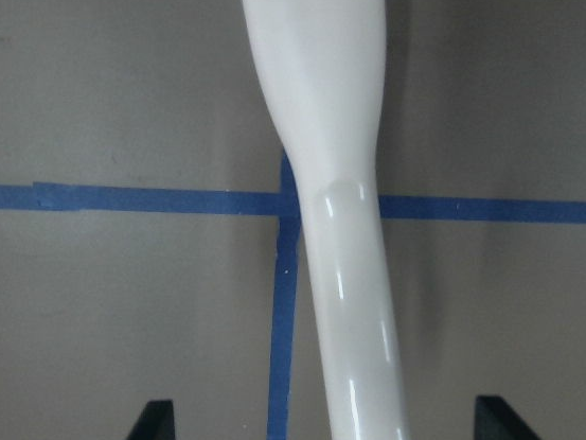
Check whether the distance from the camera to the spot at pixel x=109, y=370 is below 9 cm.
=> no
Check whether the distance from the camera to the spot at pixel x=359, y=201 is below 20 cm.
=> yes
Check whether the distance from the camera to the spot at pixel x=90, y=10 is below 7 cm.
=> no
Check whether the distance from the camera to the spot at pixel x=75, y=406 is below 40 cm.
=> yes
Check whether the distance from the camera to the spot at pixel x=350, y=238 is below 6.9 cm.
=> no
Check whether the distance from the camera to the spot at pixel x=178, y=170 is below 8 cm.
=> no
